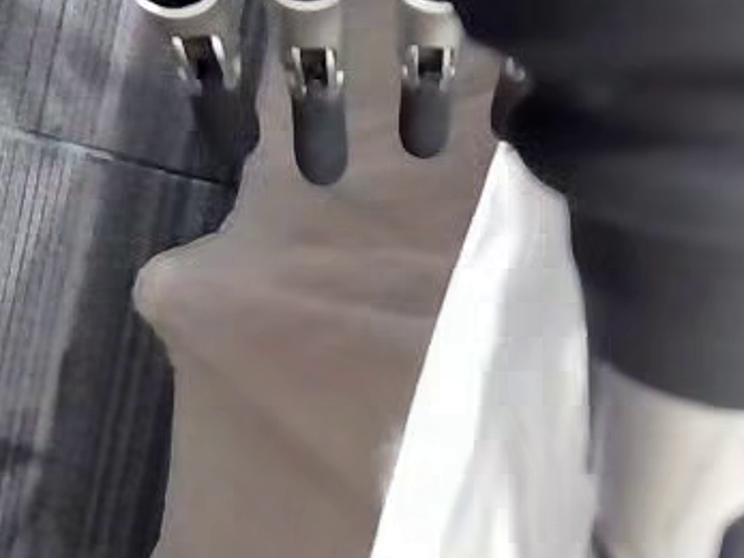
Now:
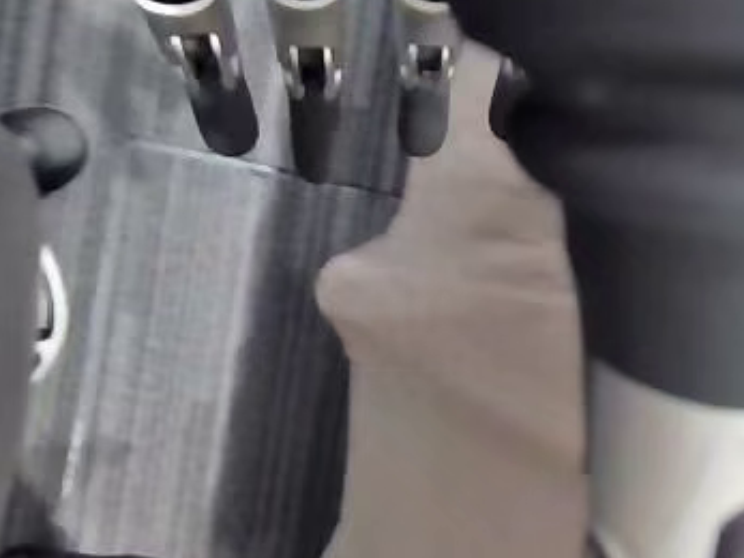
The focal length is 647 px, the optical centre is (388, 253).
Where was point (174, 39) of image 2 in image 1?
on the gripper
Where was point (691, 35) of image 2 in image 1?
on the gripper
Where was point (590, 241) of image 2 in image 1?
on the gripper
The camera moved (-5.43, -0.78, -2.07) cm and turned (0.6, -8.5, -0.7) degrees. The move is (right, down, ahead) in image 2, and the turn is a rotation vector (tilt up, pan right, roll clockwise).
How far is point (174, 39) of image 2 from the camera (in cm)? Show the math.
Same point in image 1: it moves with the camera, so can't triangulate
Estimated depth ≈ 13.5 cm
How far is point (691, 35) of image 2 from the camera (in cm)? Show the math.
Same point in image 1: it moves with the camera, so can't triangulate
Estimated depth ≈ 5.0 cm
